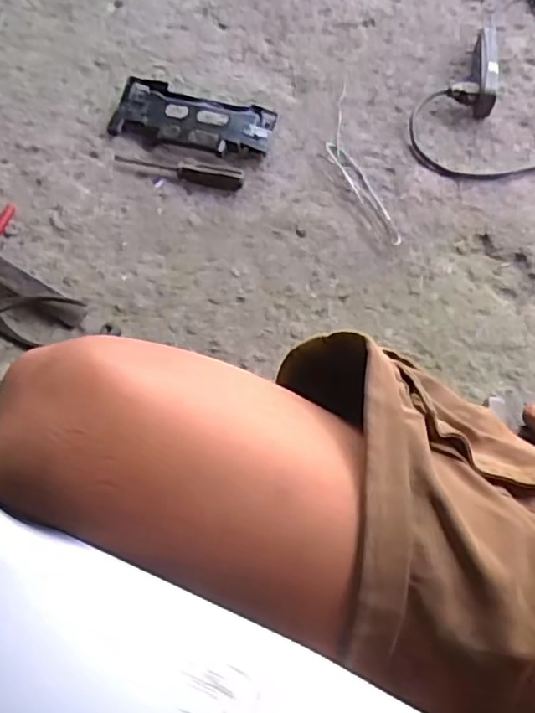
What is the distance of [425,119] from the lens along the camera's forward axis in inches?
36.39

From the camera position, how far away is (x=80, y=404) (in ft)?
0.755

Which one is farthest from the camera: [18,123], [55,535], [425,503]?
[18,123]

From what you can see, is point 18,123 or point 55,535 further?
point 18,123

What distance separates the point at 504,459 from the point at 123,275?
0.542m

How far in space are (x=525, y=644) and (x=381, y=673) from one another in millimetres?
56

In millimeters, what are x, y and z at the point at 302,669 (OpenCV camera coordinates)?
(11, 95, 198)

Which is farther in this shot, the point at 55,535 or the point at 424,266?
the point at 424,266

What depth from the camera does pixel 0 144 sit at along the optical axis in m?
0.854

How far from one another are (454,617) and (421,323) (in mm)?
545

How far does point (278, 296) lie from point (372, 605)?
1.794 ft

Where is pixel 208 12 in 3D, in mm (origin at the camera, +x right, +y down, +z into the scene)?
(-91, -523, 1028)

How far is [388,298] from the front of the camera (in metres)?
0.773

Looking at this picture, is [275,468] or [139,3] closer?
[275,468]

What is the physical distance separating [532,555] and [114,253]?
61.9cm

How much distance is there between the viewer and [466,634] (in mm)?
244

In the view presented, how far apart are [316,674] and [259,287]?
595 millimetres

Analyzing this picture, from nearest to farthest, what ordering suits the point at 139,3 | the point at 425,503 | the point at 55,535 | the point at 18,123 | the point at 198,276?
the point at 55,535 → the point at 425,503 → the point at 198,276 → the point at 18,123 → the point at 139,3

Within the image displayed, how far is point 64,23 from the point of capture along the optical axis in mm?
972

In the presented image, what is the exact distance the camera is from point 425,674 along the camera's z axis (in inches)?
9.73

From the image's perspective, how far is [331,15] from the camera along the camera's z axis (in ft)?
3.452

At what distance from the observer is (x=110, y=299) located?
0.739 meters

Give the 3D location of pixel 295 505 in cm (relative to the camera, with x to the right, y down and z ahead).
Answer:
(1.0, 5.4, 23.7)
